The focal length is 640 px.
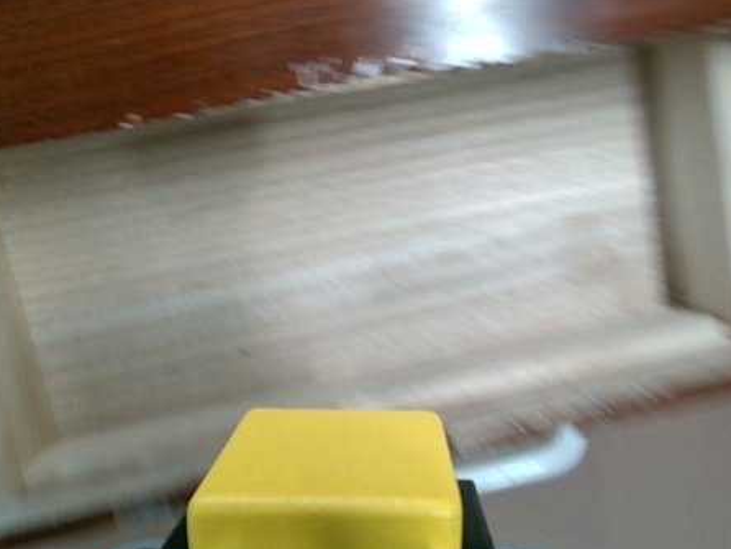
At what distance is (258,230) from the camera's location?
0.293m

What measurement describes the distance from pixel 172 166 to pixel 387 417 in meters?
0.181

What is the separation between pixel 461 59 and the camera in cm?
20.4

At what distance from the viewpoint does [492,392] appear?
0.262 metres

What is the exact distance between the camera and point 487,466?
0.902ft

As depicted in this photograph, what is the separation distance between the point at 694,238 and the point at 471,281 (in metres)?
0.105

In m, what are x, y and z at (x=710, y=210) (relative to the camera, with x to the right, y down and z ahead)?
(0.154, -0.029, 0.277)

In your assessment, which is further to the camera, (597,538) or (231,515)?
(597,538)

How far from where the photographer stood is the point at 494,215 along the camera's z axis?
29.9 centimetres

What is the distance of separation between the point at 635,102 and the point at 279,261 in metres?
0.184

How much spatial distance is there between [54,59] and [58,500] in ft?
0.527

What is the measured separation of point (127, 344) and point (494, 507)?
0.274 meters

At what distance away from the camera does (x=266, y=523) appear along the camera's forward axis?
11.8cm

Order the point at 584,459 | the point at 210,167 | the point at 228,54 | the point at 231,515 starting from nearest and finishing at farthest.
the point at 231,515 < the point at 228,54 < the point at 210,167 < the point at 584,459

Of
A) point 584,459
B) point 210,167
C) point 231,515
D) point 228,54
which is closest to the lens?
point 231,515

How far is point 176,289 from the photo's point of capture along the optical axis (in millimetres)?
294

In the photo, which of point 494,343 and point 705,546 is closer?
point 494,343

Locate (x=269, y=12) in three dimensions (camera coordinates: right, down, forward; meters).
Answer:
(-0.030, -0.082, 0.201)

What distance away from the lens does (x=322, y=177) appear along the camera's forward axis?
0.960 feet

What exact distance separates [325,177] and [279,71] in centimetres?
9.3

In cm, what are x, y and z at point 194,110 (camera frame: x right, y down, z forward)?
(-5.4, -5.2, 20.4)

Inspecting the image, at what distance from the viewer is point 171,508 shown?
0.774ft

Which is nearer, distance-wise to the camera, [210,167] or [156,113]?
[156,113]
